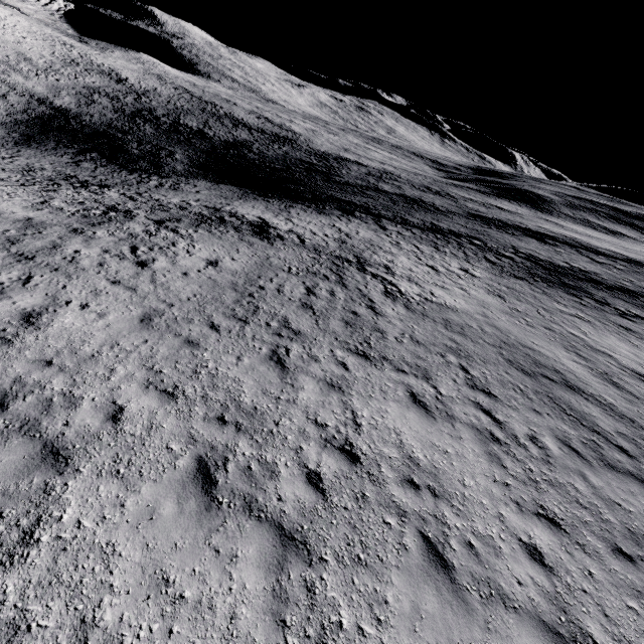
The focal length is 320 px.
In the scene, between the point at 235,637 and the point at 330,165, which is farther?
the point at 330,165

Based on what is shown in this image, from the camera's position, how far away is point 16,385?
21.0 ft

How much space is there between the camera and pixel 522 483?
7.16 metres

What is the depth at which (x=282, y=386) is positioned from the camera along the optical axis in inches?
324

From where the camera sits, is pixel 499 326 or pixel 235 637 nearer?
pixel 235 637

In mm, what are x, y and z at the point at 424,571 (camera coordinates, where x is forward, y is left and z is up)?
(5070, -1608, -3922)

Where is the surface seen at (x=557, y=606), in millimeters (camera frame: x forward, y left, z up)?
(5070, -3716, -4476)

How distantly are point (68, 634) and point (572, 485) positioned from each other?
9.44 m

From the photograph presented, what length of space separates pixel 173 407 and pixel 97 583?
10.4 feet

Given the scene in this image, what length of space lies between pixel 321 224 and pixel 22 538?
28124mm

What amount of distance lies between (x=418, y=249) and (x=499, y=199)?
59.5 meters

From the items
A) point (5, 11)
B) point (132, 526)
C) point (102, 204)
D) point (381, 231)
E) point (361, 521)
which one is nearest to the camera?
point (132, 526)

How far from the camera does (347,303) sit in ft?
46.8

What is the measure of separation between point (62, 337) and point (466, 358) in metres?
12.5

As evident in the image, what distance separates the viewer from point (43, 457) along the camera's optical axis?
527cm

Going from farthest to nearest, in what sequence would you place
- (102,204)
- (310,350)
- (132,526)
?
(102,204)
(310,350)
(132,526)

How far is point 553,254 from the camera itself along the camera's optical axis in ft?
111

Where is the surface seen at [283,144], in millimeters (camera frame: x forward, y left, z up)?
(75125, 9038, 41436)

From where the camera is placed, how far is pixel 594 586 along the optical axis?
548 cm

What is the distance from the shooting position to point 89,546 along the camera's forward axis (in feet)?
14.3

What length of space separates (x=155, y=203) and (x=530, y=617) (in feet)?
103

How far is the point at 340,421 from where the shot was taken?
7.61 meters

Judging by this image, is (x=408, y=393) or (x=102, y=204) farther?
(x=102, y=204)
